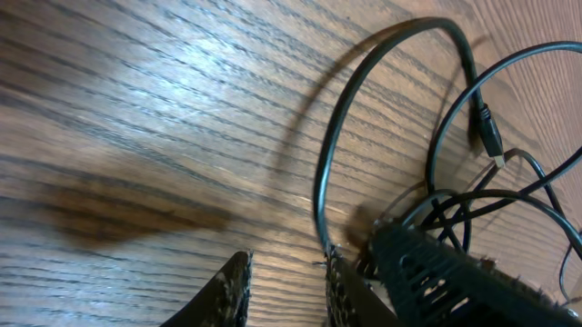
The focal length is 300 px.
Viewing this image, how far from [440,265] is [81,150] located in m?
0.13

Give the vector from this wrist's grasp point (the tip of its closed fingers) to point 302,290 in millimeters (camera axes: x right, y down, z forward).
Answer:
(6, 28, 49)

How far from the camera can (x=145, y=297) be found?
0.10 meters

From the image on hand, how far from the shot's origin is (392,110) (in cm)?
13.7

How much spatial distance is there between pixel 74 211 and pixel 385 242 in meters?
0.12

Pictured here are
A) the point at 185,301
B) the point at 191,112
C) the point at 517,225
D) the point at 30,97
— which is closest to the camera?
the point at 30,97

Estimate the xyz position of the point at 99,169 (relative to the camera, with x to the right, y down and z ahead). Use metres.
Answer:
(-0.052, 0.001, 0.079)

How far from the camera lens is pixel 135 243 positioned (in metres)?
0.09

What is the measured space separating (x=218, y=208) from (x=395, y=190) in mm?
99

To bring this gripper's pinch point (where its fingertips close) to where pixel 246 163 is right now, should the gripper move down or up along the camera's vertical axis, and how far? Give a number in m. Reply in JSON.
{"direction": "up", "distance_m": 0.034}

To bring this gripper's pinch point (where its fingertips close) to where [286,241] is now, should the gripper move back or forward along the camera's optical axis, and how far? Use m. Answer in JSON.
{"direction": "forward", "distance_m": 0.032}

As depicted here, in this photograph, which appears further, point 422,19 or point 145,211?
point 422,19

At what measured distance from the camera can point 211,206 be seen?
10.2cm

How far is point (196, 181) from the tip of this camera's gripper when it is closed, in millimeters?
41

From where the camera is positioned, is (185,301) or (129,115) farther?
(185,301)

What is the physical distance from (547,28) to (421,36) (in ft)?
0.45

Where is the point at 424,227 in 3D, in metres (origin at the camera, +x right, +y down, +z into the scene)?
(0.082, 0.039, 0.182)

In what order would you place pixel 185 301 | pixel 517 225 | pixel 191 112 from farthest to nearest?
pixel 517 225 → pixel 185 301 → pixel 191 112

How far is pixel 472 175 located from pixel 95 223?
0.22 m

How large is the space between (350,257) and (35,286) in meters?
0.13

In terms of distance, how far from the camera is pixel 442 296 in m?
0.12

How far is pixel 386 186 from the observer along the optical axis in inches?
6.08

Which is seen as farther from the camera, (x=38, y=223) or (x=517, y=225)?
(x=517, y=225)

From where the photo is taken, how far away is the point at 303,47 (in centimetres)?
10.1

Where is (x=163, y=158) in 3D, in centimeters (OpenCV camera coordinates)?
(-3.8, -0.2, 8.8)

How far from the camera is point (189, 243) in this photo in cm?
10.2

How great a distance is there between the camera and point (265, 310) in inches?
5.29
